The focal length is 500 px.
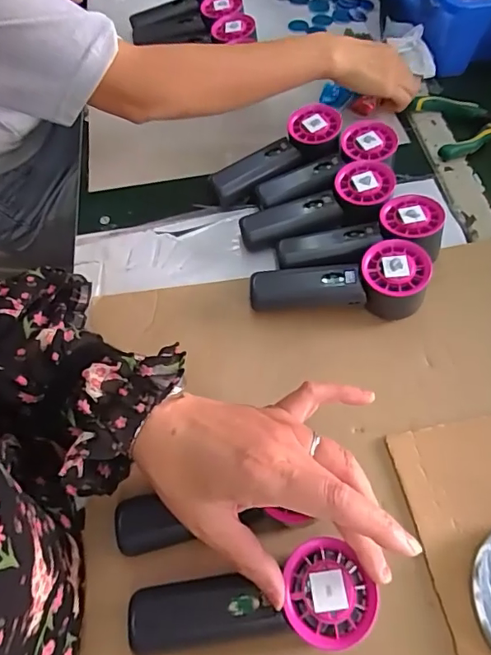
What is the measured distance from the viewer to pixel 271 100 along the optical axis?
0.527m

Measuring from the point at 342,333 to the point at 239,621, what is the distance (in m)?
0.234

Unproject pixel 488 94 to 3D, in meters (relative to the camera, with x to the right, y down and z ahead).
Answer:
(0.335, -0.322, 0.648)

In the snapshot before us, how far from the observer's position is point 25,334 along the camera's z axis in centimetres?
34.4

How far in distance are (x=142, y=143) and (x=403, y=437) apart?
446 mm

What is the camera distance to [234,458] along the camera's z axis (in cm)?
29.6

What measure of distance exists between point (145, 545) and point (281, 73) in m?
0.436

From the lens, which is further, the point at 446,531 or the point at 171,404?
the point at 446,531

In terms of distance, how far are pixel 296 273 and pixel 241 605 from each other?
25.5cm

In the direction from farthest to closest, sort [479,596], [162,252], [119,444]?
1. [162,252]
2. [479,596]
3. [119,444]

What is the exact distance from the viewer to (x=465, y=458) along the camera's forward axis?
15.92 inches

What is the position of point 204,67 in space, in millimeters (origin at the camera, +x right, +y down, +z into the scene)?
(-40, -258, 464)

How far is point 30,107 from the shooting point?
1.630 ft

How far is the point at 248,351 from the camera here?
1.499ft

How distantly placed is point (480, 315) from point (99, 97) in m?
0.422

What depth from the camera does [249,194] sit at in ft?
1.718

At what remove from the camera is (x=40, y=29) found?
1.357 ft

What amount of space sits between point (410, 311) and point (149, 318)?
240 mm

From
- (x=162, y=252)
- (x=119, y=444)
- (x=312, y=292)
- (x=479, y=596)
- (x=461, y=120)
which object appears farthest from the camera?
(x=461, y=120)

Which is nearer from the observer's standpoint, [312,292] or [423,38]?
[312,292]

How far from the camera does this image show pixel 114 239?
0.520m

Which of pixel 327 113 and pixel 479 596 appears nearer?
pixel 479 596

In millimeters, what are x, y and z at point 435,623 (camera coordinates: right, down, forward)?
(126, 192, 356)
